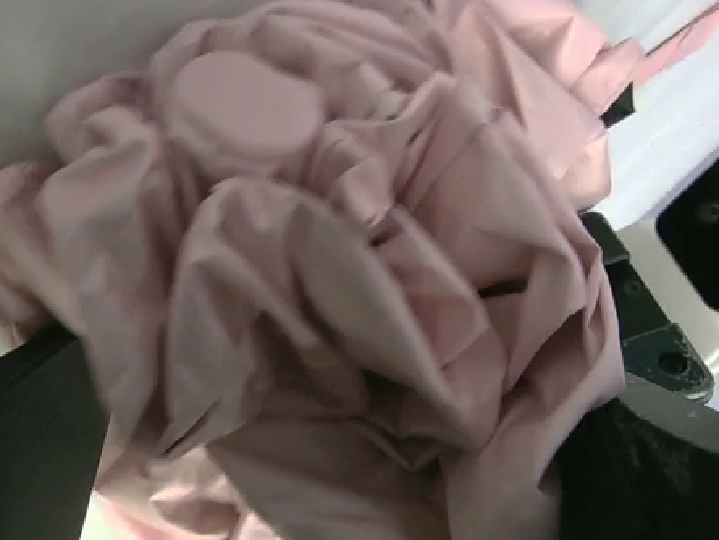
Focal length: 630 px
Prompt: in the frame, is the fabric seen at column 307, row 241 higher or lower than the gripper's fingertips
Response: higher

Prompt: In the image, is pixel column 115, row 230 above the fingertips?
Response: yes

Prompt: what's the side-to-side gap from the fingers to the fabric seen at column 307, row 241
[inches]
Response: 0.1in right

